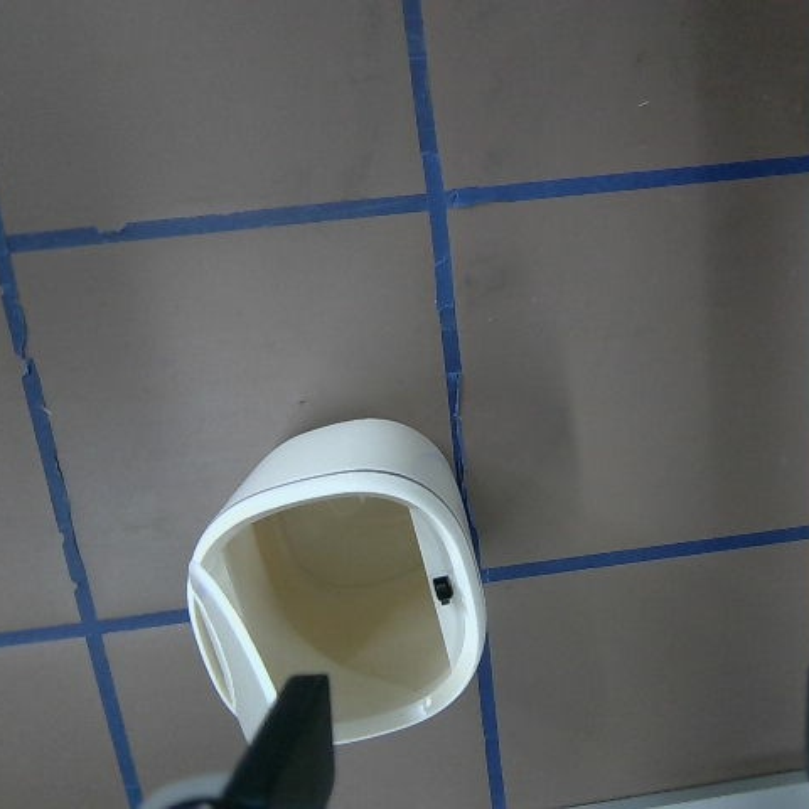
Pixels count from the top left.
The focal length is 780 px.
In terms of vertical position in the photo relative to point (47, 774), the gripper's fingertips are further up.
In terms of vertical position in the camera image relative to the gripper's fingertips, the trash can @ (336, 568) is further up.
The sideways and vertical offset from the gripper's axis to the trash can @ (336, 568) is 0.12m left and 0.07m down.
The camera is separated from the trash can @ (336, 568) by 0.48m.
